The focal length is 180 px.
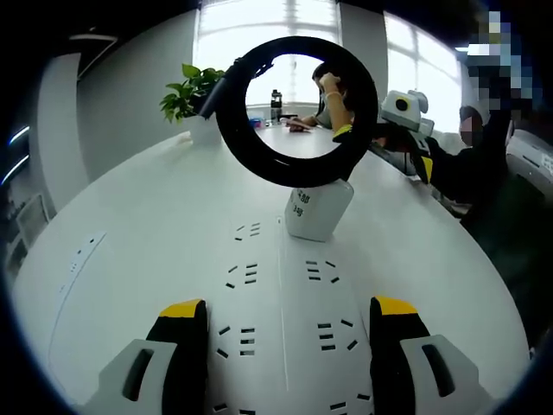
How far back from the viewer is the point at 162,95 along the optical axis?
1.552m

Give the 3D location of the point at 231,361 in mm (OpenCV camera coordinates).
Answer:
(-26, 72, 67)

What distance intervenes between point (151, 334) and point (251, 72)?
147 millimetres

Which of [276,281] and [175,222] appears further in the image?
[175,222]

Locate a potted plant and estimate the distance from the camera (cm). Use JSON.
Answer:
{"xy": [193, 91], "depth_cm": 52.0}

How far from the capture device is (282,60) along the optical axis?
4.980 ft

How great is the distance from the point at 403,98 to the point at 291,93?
1.980 meters

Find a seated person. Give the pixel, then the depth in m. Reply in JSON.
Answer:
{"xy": [323, 116], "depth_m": 0.861}

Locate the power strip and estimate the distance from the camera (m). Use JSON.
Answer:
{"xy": [282, 294], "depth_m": 0.103}

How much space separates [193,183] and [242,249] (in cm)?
24.5

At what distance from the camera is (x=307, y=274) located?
11.7cm

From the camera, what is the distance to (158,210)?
245 mm

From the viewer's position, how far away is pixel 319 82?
2.129ft

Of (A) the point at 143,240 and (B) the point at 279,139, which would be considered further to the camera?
(B) the point at 279,139

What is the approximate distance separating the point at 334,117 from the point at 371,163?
0.982 feet

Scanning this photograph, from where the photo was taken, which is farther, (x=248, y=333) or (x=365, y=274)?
(x=365, y=274)

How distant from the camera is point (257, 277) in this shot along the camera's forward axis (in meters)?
0.116

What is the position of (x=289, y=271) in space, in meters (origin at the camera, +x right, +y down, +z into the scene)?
(0.003, 0.037, 0.120)

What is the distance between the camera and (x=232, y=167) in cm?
38.3

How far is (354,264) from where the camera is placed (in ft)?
0.525
